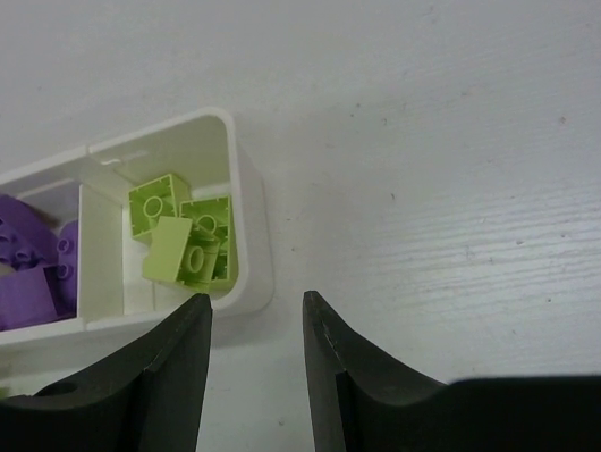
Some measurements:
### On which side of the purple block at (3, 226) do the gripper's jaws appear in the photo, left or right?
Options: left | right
right

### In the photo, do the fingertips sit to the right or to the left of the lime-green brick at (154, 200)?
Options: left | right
right

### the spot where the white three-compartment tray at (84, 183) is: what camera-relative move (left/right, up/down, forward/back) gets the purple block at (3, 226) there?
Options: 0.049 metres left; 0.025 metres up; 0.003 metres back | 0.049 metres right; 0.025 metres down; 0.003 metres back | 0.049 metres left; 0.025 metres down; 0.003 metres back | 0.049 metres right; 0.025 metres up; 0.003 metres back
0.049 metres right; 0.025 metres up; 0.003 metres back

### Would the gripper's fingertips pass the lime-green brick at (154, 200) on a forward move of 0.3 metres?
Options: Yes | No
Yes

